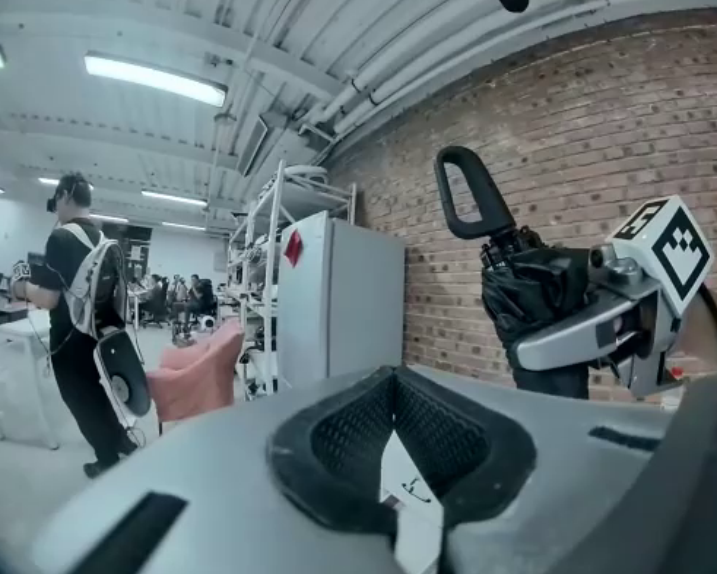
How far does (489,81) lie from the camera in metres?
0.801

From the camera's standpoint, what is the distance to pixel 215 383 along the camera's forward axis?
4.365 ft

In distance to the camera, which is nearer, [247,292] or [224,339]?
[224,339]

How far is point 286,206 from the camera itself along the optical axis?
5.824ft

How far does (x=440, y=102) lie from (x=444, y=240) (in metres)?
0.944

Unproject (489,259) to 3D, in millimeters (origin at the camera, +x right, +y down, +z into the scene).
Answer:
(129, -25, 193)

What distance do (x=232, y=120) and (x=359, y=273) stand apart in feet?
5.720

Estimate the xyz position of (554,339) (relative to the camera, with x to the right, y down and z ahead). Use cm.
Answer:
(14.9, 4.6, 13.2)

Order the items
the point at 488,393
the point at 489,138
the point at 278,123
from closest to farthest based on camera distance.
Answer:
the point at 488,393, the point at 489,138, the point at 278,123

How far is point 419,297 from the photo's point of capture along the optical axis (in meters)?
1.255

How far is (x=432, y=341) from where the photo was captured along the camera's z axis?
118.1 centimetres

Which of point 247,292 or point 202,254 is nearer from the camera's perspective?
point 247,292

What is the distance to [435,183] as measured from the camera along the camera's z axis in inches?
45.20

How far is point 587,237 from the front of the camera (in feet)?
1.889

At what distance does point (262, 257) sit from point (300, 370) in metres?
0.841

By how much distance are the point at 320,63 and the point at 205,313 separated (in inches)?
213.92

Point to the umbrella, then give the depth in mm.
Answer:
(539, 298), 148 mm

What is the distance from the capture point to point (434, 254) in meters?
1.172
